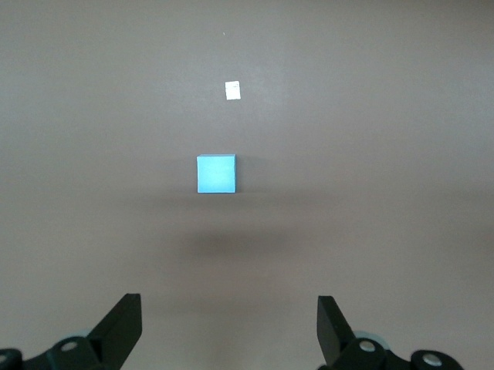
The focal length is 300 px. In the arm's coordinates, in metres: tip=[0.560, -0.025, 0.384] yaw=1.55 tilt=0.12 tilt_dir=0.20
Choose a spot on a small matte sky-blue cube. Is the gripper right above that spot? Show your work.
Small matte sky-blue cube: pixel (214, 167)
Going straight down, the gripper lands at: (238, 178)
Gap right in the image ≈ -0.038 m
Gap up in the image ≈ 0.027 m
Image right, in the arm's axes = (cos(yaw), sin(yaw)) = (cos(1.55), sin(1.55)) = (0.021, 1.000)
Image up, in the arm's axes = (-sin(yaw), cos(yaw)) = (-1.000, 0.021)
Move = gap right · image right + gap up · image up = -0.038 · (0.021, 1.000) + 0.027 · (-1.000, 0.021) = (-0.028, -0.037) m
New position = tip + move = (0.560, -0.025) + (-0.028, -0.037) = (0.532, -0.062) m
Distance to move = √((-0.028)² + (-0.037)²) = 0.046 m
Lined up (within 0.02 m)? 0.046 ≥ 0.02, so no
